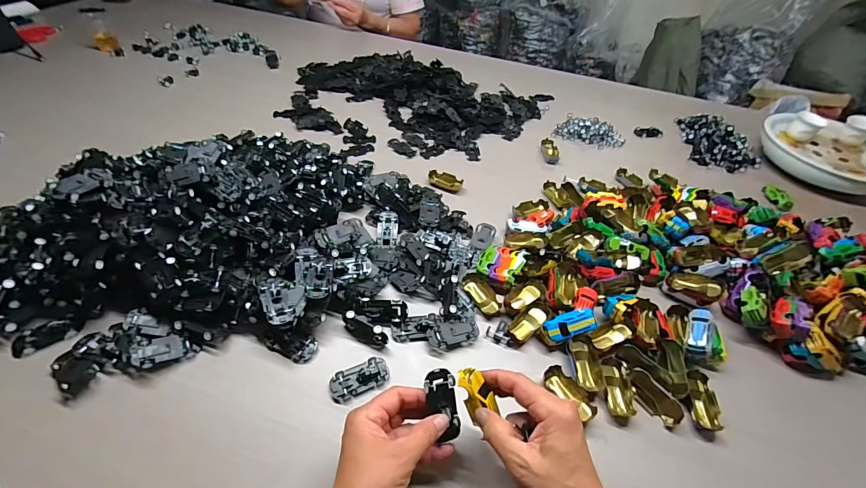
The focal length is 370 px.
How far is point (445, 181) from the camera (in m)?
0.663
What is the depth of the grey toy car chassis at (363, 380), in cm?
41.8
